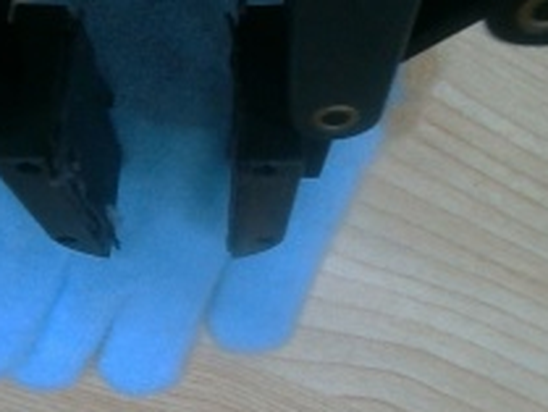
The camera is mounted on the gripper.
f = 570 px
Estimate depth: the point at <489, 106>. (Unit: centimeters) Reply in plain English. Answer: About 12.1 cm from the camera.
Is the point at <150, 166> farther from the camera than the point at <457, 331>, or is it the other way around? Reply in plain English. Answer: Farther: the point at <457, 331>
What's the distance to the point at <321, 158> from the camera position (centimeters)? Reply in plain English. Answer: Around 8.2 cm.
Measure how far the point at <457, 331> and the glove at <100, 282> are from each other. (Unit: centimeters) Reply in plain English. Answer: Roughly 9.2 cm.
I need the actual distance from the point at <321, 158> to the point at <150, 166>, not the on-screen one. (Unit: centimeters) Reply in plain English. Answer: Approximately 2.9 cm.
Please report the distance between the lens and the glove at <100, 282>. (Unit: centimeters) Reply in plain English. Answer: 10.0 cm from the camera.
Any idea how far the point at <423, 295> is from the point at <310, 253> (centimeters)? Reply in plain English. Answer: Straight line: 4.1 cm.
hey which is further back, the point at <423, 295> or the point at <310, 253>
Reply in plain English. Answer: The point at <423, 295> is farther.
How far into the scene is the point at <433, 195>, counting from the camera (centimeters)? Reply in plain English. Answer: It's about 12.8 cm away.
